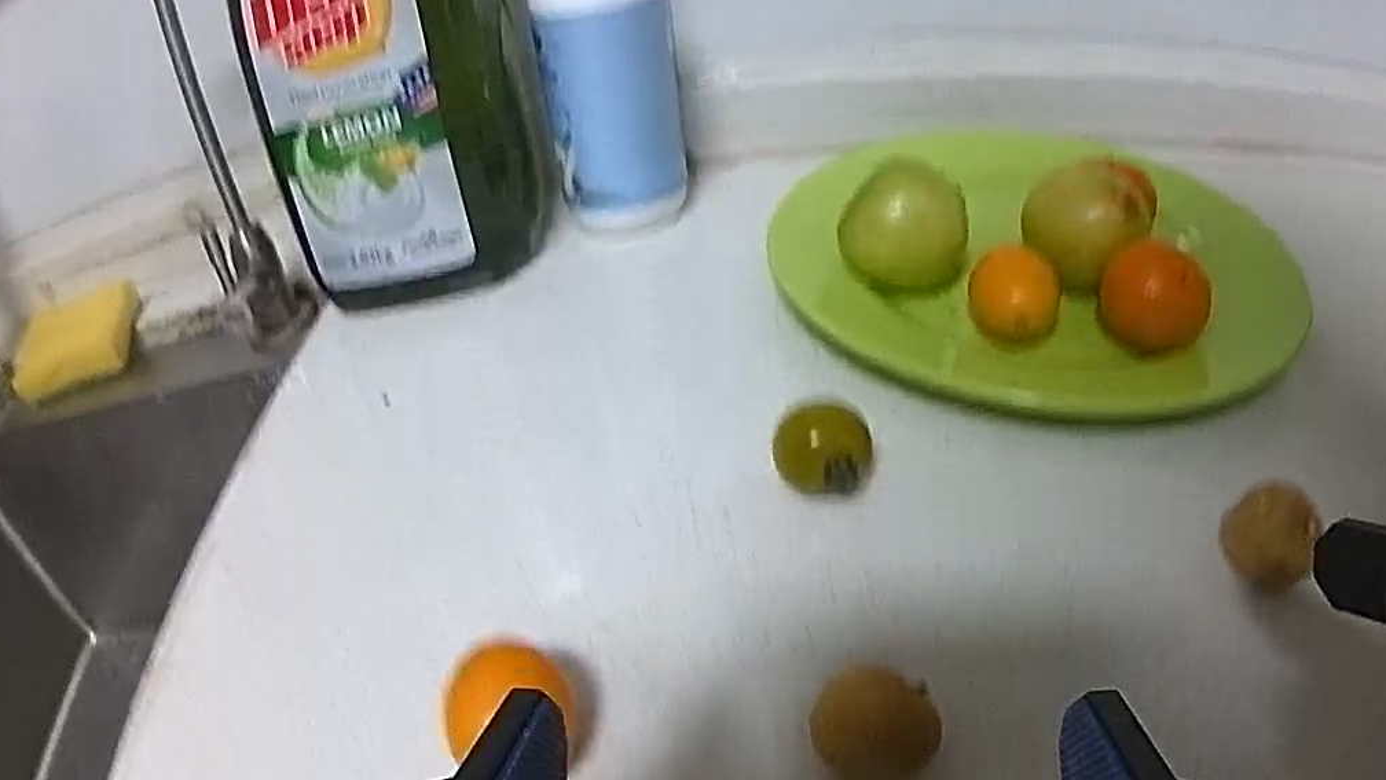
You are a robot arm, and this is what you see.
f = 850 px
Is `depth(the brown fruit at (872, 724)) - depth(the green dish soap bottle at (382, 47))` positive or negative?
negative
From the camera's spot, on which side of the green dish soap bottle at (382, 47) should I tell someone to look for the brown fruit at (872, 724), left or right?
right
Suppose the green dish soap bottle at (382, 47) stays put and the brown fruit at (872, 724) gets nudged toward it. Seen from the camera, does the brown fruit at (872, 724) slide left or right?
left
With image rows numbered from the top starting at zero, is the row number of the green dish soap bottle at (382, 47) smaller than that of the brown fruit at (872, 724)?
yes
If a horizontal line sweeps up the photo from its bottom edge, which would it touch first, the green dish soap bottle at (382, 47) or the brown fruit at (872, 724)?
the brown fruit
